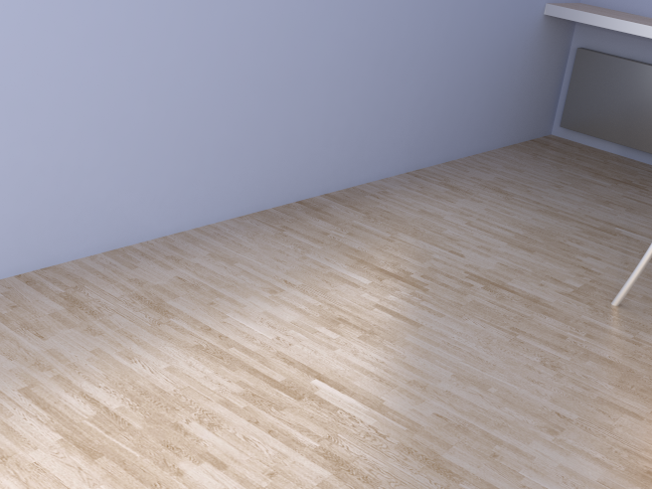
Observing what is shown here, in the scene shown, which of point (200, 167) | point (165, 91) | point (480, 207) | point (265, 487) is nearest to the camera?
point (265, 487)

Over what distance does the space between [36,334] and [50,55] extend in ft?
2.77

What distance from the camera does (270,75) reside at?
3.49 meters

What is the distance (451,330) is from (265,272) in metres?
0.70

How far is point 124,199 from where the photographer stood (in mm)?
3148

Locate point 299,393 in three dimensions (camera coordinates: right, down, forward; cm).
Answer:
(-7, 41, 245)

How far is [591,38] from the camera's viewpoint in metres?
5.35

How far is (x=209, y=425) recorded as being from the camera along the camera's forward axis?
7.41 feet

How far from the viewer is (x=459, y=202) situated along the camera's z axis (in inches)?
163

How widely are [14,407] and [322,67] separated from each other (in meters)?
2.01

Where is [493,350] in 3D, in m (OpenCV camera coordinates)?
(0.54, 0.34, 2.81)

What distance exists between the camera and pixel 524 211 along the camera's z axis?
415cm

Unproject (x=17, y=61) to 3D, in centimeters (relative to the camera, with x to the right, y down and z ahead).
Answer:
(-90, -54, 266)

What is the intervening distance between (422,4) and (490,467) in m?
2.53

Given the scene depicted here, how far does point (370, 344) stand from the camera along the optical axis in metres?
2.75

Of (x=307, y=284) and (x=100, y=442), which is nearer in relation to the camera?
(x=100, y=442)

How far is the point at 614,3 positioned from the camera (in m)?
5.21

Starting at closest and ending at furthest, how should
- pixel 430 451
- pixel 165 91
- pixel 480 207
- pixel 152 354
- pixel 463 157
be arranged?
pixel 430 451
pixel 152 354
pixel 165 91
pixel 480 207
pixel 463 157

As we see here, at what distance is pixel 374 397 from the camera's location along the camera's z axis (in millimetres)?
2471

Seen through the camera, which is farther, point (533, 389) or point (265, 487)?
point (533, 389)

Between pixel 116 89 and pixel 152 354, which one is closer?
pixel 152 354

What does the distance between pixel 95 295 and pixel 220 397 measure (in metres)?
0.69

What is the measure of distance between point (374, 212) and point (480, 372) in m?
1.35
